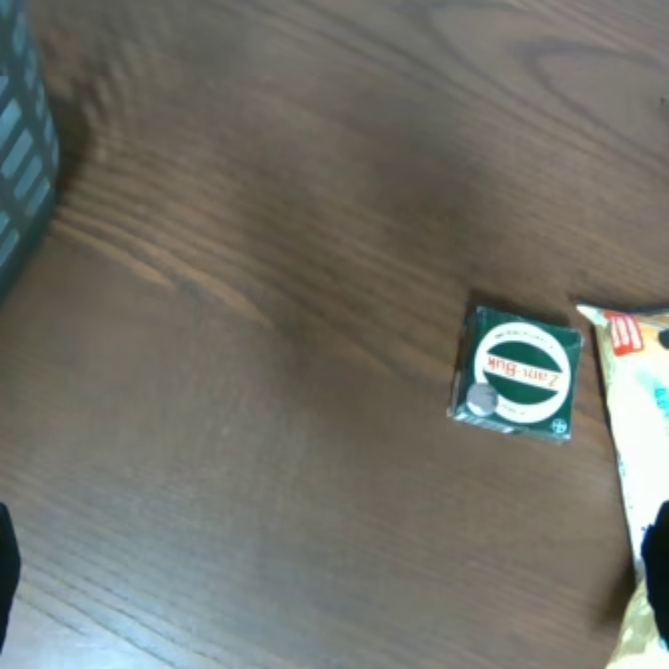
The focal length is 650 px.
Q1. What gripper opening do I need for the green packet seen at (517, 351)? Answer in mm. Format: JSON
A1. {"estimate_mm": 64}

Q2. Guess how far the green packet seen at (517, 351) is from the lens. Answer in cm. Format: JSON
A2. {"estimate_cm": 35.8}

